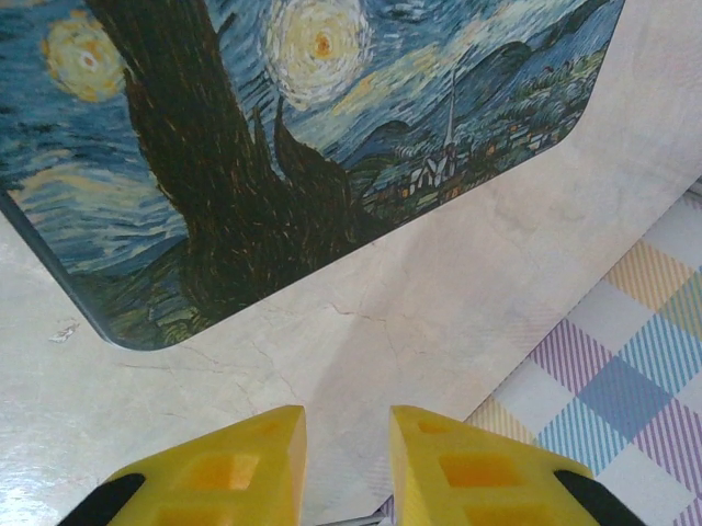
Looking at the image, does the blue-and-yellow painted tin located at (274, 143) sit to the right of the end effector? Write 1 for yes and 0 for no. 0
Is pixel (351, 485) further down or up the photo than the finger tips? Down
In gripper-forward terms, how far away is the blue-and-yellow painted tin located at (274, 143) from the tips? 0.9 in
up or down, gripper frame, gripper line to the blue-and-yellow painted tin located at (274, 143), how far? Up by 2.2 in
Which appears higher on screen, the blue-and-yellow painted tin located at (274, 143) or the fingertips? The blue-and-yellow painted tin located at (274, 143)
